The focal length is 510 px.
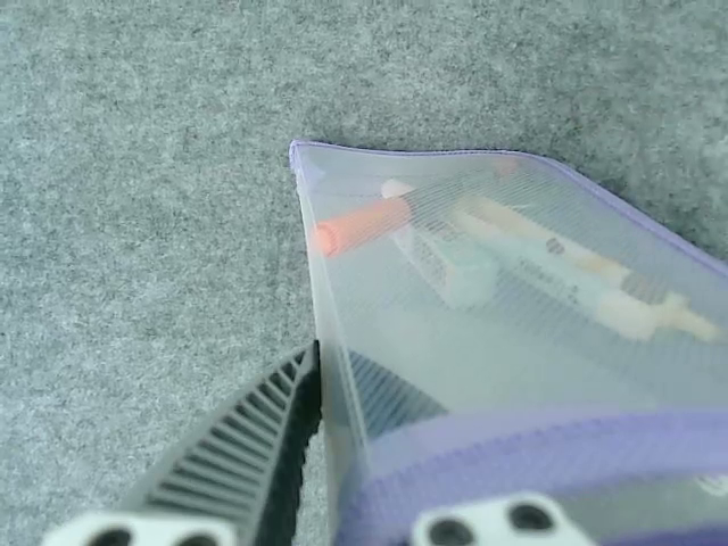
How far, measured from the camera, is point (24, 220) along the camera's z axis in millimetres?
278

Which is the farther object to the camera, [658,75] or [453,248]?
[658,75]

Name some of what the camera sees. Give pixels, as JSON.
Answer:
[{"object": "purple zip", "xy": [546, 449]}]

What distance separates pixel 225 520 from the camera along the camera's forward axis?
0.080m

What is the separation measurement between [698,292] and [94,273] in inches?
11.38

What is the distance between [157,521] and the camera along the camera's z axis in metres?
0.074

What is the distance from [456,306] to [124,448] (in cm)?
19.0

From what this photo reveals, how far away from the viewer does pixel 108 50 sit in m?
0.282

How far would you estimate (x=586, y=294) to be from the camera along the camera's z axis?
0.208 meters

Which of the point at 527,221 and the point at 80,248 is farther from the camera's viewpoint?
the point at 80,248

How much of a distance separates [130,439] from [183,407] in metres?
0.032

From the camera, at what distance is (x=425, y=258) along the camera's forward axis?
0.704ft

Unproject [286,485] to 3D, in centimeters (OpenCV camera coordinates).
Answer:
(-1.4, 4.0, 9.6)

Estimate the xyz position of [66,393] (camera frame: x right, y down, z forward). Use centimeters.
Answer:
(-15.5, 6.3, 27.0)

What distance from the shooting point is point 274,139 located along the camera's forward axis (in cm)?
27.3

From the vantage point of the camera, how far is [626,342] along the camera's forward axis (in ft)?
0.635

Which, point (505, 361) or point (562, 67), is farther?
point (562, 67)

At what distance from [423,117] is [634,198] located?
11.5 centimetres
